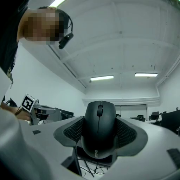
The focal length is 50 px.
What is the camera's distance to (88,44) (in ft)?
5.859

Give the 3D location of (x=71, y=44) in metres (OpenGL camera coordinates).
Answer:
(-0.853, 1.931, -1.895)

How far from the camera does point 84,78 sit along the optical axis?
353.0 centimetres

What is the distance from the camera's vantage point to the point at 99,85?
4116 millimetres

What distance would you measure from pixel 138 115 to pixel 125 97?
1356 millimetres

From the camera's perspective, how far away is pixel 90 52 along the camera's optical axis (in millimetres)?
2108

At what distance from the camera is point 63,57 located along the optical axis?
99.54 inches

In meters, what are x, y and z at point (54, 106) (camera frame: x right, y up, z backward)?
(-1.566, -0.699, -2.137)

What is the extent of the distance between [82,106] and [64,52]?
11.616 feet

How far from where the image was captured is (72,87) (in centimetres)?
326.3

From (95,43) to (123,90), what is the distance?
311.9 cm

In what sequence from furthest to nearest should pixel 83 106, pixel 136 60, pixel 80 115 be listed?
1. pixel 83 106
2. pixel 80 115
3. pixel 136 60

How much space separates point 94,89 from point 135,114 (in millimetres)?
3564

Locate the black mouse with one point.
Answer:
[99, 130]

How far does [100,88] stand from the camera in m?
3.988

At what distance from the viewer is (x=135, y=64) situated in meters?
1.886

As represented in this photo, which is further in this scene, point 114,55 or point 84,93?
point 84,93

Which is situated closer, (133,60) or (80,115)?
(133,60)
